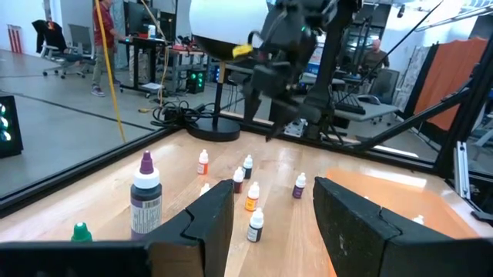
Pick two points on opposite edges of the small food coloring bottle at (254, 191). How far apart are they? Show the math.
Physical span ≈ 4.5 cm
Endpoints: (249, 210), (257, 182)
Apparent span = √((257 - 249)² + (210 - 182)²) = 29 px
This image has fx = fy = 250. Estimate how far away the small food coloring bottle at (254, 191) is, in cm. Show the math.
Distance from the camera = focal length · physical span / apparent span = 250 · 4.5 / 29 = 38.8 cm
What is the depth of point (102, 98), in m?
4.019
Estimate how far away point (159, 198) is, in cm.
29.3
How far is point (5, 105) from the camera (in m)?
1.956
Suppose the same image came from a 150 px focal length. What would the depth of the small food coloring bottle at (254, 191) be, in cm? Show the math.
Distance from the camera = focal length · physical span / apparent span = 150 · 4.5 / 29 = 23.3 cm
